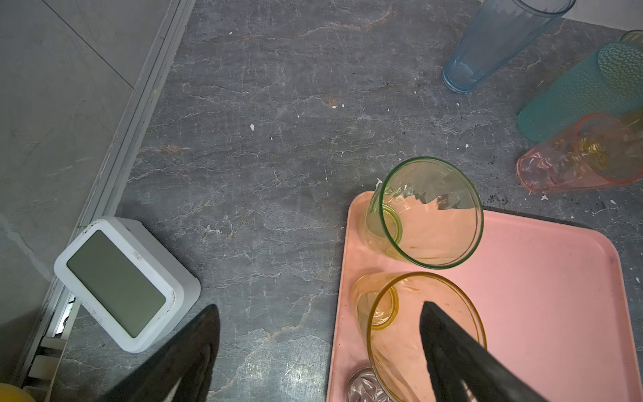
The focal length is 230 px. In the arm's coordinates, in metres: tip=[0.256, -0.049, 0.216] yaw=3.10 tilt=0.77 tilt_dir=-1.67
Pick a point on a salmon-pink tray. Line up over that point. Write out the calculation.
Salmon-pink tray: pixel (539, 278)
Spot straight below the gripper: (310, 283)
Gap right in the picture ≈ 0.312 m
Gap up in the picture ≈ 0.001 m
Picture right, in the arm's axes = (cos(yaw), sin(yaw)) = (cos(3.10), sin(3.10)) = (-0.999, 0.042)
Picture up, in the arm's axes = (-sin(yaw), cos(yaw)) = (-0.042, -0.999)
Move = gap right × picture right + gap up × picture up = 0.312 × (-0.999, 0.042) + 0.001 × (-0.042, -0.999) = (-0.312, 0.012) m
New position = tip + move = (0.256, -0.049) + (-0.312, 0.012) = (-0.056, -0.037) m
Distance to move = √((-0.312)² + 0.012²) = 0.312 m
Already lined up (within 0.02 m)? 0.312 ≥ 0.02, so no
